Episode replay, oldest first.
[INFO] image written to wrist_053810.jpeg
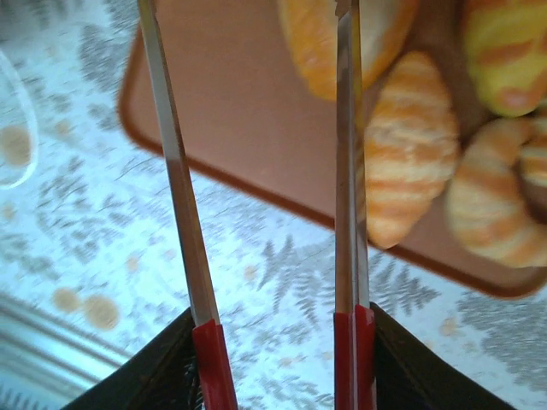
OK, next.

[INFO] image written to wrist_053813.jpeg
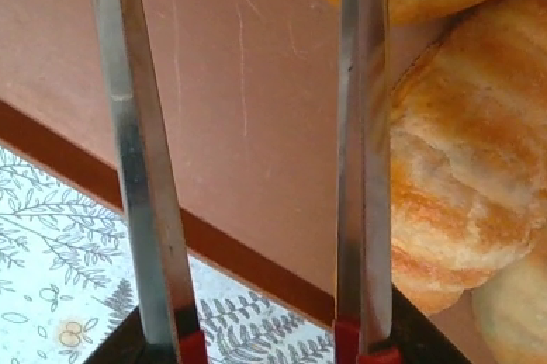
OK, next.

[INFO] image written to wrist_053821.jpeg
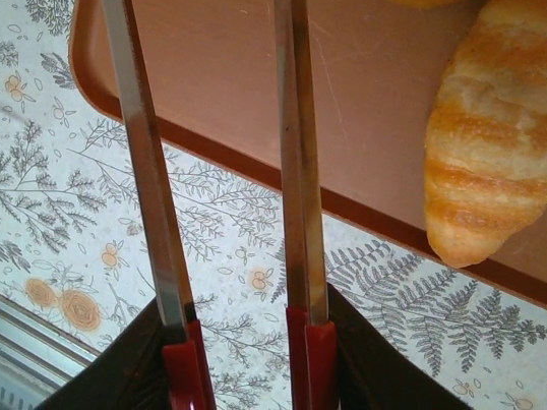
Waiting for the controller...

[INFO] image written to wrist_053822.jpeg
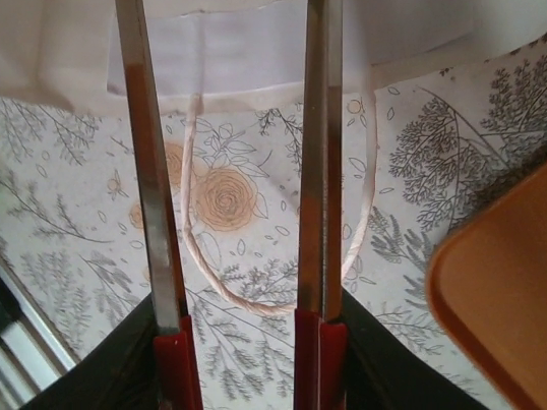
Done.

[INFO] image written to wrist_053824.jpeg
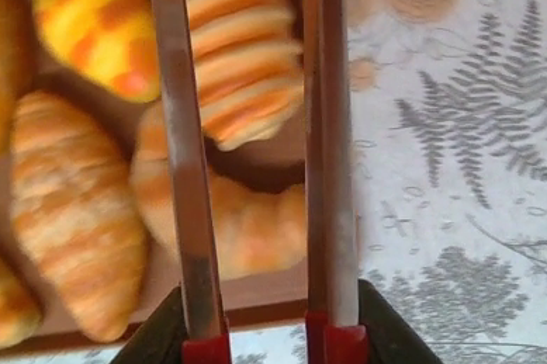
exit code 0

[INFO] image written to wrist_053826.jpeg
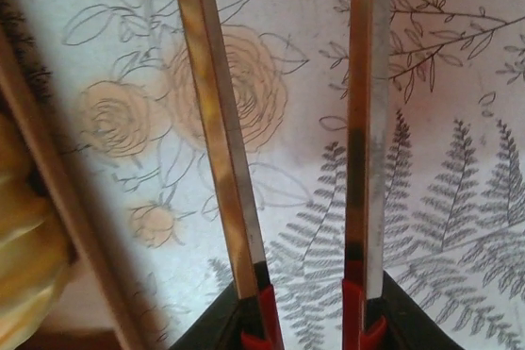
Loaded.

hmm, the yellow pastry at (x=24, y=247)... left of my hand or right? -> left
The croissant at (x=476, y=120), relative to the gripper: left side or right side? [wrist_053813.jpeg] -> right
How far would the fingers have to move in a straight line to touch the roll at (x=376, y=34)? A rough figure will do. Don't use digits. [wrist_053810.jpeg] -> nineteen centimetres
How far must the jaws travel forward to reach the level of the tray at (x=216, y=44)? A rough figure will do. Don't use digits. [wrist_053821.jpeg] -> sixteen centimetres
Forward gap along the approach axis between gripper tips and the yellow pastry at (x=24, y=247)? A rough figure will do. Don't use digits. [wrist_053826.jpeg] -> two centimetres
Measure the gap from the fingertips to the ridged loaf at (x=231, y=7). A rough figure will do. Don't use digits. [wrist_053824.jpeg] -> twenty centimetres
